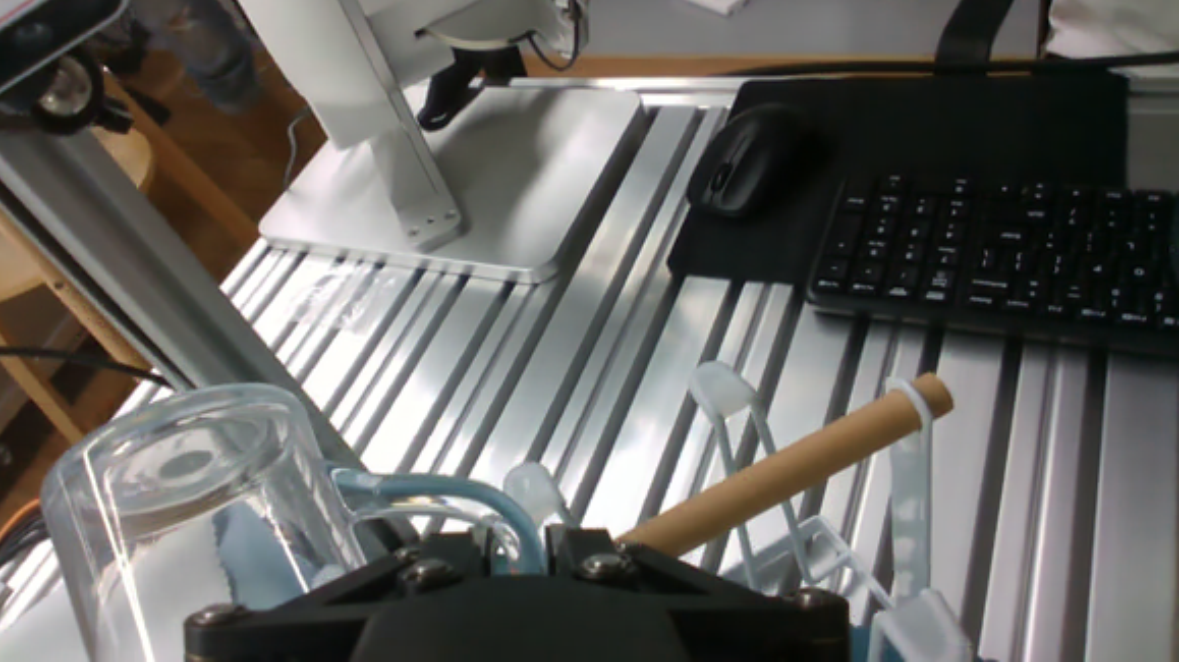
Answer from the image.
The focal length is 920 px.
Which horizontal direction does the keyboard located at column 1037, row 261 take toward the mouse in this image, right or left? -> left
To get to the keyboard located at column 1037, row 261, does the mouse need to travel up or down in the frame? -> down
